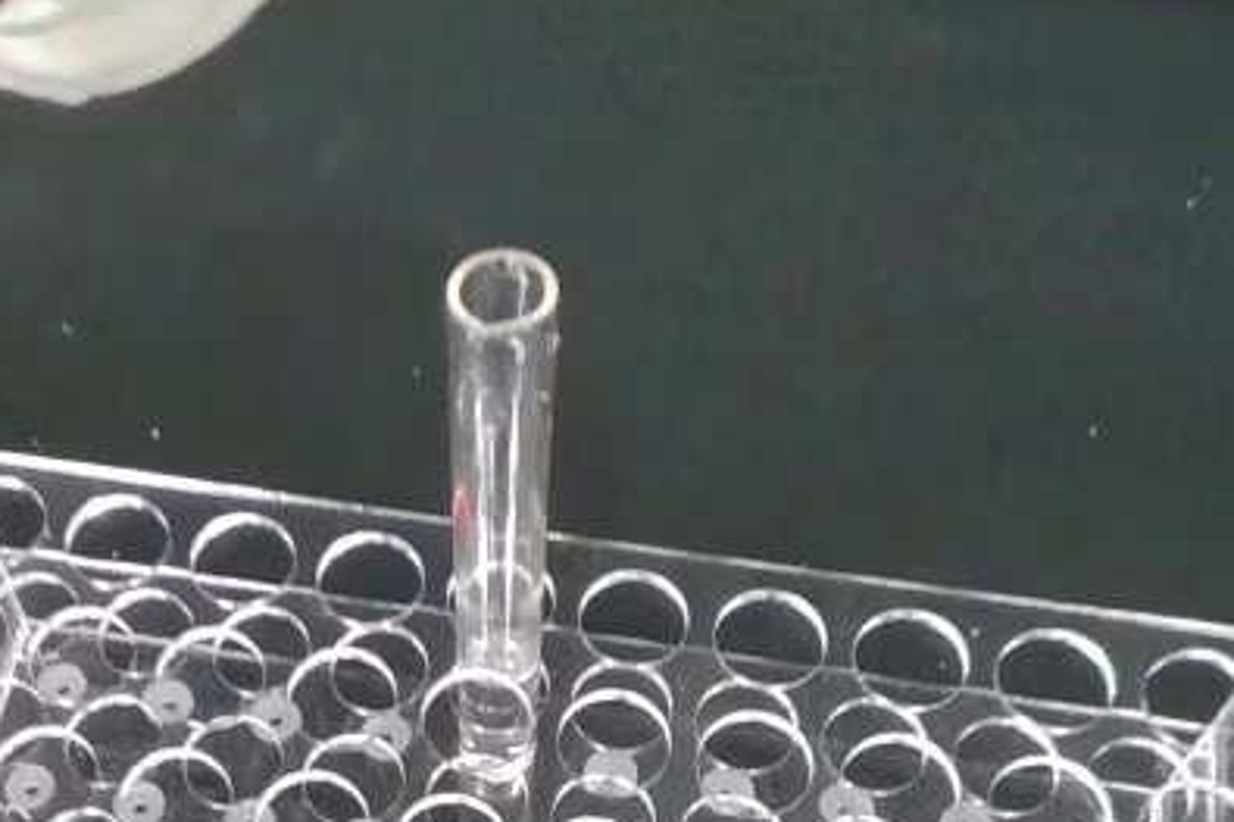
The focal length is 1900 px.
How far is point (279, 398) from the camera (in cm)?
45.2
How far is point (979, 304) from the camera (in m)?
0.455
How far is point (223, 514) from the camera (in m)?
0.368
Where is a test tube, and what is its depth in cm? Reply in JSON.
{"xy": [501, 289], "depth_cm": 28.0}
